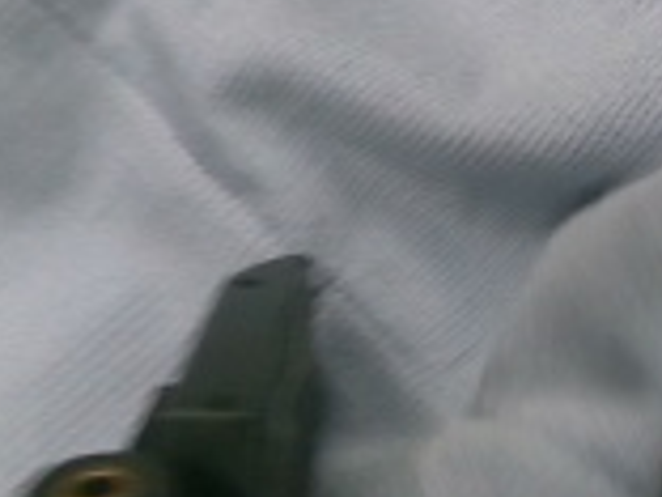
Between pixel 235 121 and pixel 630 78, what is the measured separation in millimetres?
52

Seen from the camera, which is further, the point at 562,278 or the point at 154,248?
the point at 154,248

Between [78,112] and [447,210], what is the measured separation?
0.196 feet

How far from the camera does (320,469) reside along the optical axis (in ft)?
0.294

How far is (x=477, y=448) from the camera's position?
80 mm

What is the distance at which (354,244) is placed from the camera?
0.108 m

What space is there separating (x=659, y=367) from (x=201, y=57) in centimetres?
8.2

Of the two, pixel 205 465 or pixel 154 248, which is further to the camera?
pixel 154 248

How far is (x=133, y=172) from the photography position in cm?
12.6

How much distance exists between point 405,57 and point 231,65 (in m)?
0.025

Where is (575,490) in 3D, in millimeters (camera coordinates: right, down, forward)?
(20, 20, 75)

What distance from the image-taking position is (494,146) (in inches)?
4.08

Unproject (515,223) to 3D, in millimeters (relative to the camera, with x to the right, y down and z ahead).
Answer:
(21, -3, 103)

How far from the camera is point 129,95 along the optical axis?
0.135 metres

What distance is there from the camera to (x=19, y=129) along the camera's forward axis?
0.445ft

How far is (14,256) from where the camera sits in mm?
123

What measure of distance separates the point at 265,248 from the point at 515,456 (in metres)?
0.044

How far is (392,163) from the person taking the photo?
112 millimetres

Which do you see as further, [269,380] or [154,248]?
[154,248]

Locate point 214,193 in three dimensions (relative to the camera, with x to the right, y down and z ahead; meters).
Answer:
(-0.014, -0.007, 0.118)

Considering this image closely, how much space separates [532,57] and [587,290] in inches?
1.62
